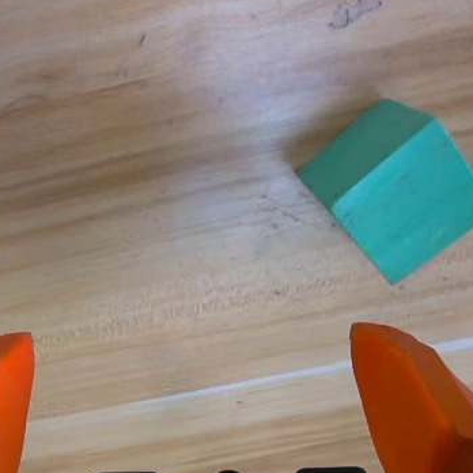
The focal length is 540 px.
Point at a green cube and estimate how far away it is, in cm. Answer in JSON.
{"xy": [393, 178], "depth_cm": 16.5}
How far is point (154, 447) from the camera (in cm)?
27.5
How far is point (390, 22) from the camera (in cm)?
17.9
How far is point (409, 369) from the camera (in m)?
0.107
